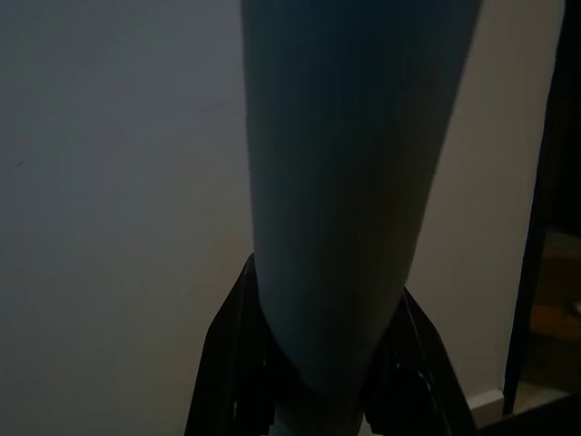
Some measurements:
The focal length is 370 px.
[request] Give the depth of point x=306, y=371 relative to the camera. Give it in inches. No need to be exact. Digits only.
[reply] 3
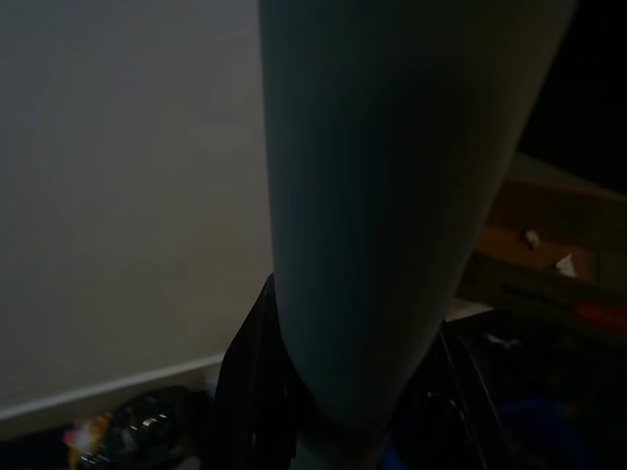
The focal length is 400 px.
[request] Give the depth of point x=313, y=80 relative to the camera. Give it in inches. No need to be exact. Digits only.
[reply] 2
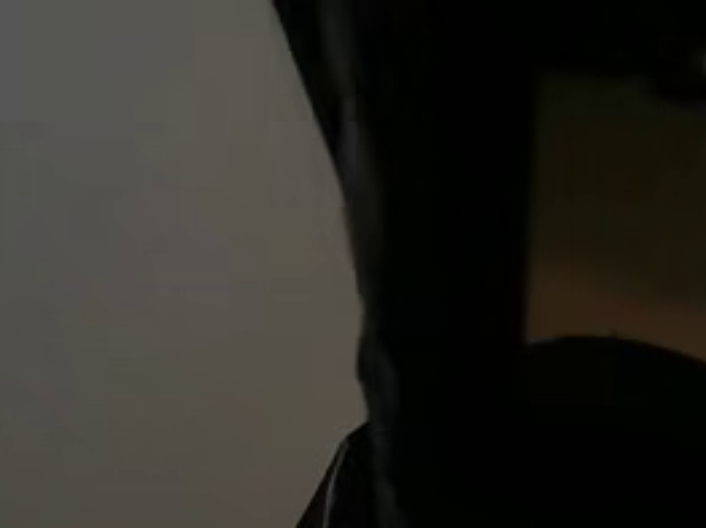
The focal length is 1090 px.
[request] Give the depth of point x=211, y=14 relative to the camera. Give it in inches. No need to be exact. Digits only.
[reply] 19
